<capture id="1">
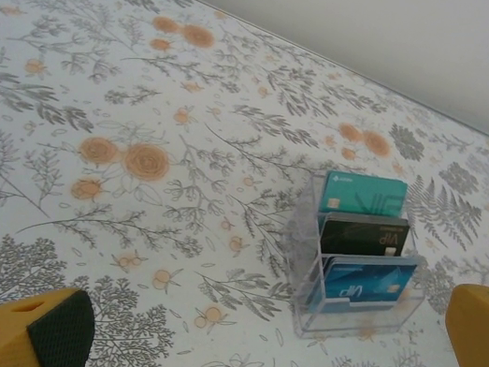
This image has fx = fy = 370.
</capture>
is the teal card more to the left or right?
Right
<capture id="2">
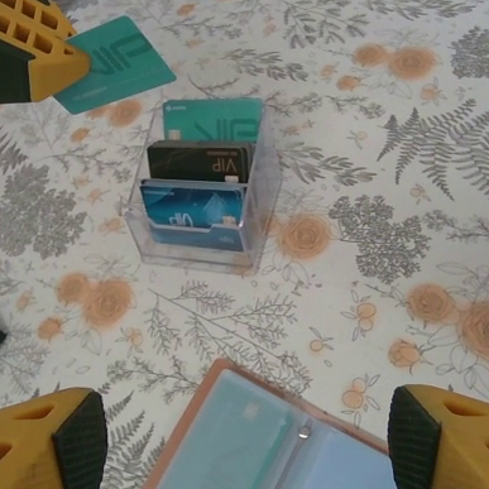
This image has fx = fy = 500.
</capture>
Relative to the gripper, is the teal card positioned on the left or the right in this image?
Left
